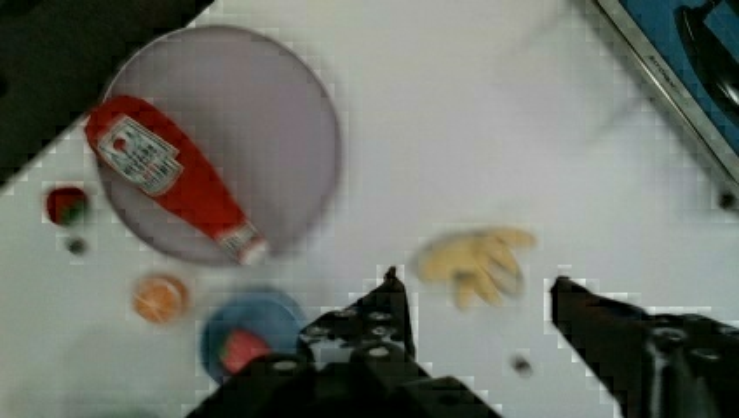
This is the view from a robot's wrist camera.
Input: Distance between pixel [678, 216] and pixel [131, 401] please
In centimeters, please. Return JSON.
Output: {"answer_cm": 63.0}
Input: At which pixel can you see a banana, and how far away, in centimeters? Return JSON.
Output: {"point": [474, 262], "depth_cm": 58.9}
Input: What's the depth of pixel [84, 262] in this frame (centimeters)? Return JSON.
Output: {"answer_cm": 59.1}
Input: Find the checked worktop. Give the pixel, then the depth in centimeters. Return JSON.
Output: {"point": null, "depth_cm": null}
